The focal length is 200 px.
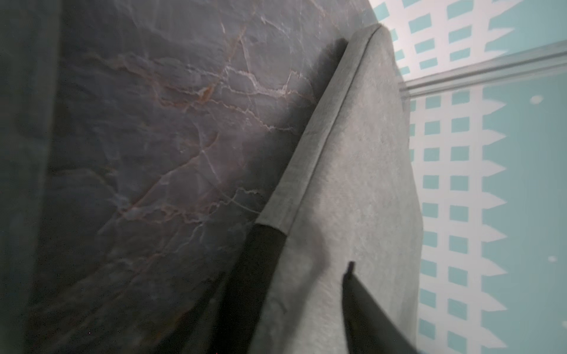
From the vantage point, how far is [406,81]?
49.0cm

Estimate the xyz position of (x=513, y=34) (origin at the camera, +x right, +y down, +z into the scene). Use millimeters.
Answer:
(392, -222, 339)

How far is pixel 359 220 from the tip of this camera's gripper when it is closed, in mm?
67

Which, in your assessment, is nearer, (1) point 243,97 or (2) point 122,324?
(2) point 122,324

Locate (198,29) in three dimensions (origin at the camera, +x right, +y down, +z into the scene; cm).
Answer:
(-3.8, -5.9, 8.7)

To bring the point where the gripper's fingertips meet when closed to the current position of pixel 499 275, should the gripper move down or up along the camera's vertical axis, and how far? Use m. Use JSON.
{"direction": "down", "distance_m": 0.131}

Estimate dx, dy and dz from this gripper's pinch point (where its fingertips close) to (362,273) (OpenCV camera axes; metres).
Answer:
(0.054, 0.015, 0.043)

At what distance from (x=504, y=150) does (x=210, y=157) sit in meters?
0.56

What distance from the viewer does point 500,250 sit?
0.38 m

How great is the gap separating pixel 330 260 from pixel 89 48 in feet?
0.40

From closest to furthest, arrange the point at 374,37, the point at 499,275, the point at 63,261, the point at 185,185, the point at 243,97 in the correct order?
the point at 63,261, the point at 185,185, the point at 243,97, the point at 374,37, the point at 499,275

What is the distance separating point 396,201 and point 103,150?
239 millimetres

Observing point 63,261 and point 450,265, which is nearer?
point 63,261

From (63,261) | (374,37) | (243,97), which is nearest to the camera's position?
(63,261)

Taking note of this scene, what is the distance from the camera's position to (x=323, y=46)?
167 millimetres

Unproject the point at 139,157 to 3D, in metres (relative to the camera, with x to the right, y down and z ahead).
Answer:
(-0.052, -0.005, 0.071)

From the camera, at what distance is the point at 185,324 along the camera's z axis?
2.52 inches

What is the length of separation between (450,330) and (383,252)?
41.7 centimetres

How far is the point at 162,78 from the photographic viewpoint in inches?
3.00

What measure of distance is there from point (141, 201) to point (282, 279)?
0.195ft

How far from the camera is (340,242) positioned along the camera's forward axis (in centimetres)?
11.2

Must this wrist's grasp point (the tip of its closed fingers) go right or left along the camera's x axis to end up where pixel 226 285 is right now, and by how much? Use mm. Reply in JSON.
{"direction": "left", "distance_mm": 27}

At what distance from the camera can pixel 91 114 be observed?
61 millimetres

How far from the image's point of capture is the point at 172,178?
79mm

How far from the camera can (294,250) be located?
0.273 ft

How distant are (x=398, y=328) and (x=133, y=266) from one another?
30.0cm

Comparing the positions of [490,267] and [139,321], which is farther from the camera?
[490,267]
